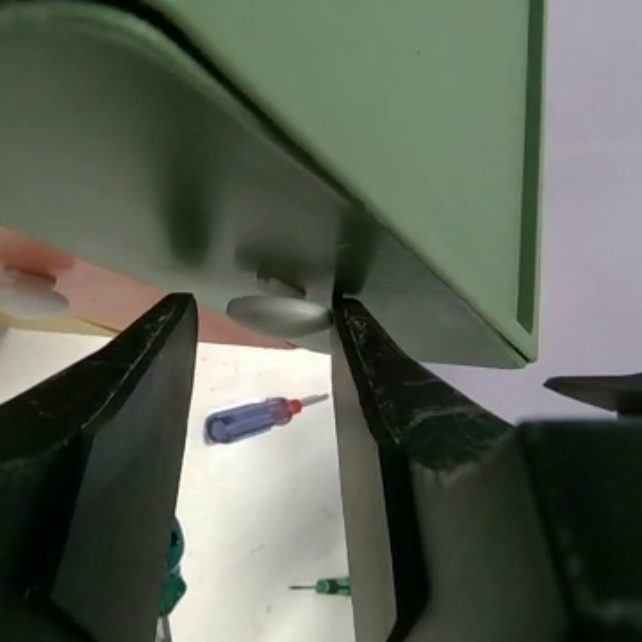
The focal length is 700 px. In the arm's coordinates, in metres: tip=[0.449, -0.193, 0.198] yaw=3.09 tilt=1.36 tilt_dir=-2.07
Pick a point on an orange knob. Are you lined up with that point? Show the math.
Orange knob: pixel (24, 293)
Going straight down, the gripper lands at: (261, 311)
Error right in the picture ≈ -0.006 m
Error up in the picture ≈ 0.007 m
Picture right, in the arm's axes = (cos(yaw), sin(yaw)) = (cos(3.09), sin(3.09)) = (-0.999, 0.052)
Picture up, in the arm's axes = (-sin(yaw), cos(yaw)) = (-0.052, -0.999)
Move = error right * picture right + error up * picture up = -0.006 * (-0.999, 0.052) + 0.007 * (-0.052, -0.999) = (0.006, -0.007) m
Target = tip + move = (0.449, -0.193) + (0.006, -0.007) = (0.455, -0.200) m
Length of the move = sqrt(0.006^2 + (-0.007)^2) = 0.009 m
Lined up (within 0.02 m)? 0.009 < 0.02, so yes
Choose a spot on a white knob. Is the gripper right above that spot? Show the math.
White knob: pixel (279, 312)
Going straight down, the gripper lands at: (261, 311)
Error right in the picture ≈ -0.008 m (measured in the arm's xy plane; from this camera angle, the point appears right of the landing spot)
Error up in the picture ≈ 0.000 m
Picture right, in the arm's axes = (cos(yaw), sin(yaw)) = (cos(3.09), sin(3.09)) = (-0.999, 0.052)
Picture up, in the arm's axes = (-sin(yaw), cos(yaw)) = (-0.052, -0.999)
Move = error right * picture right + error up * picture up = -0.008 * (-0.999, 0.052) + 0.000 * (-0.052, -0.999) = (0.008, 0.000) m
Target = tip + move = (0.449, -0.193) + (0.008, 0.000) = (0.457, -0.193) m
Length of the move = sqrt(0.008^2 + 0.000^2) = 0.008 m
Lined up (within 0.02 m)? 0.008 < 0.02, so yes
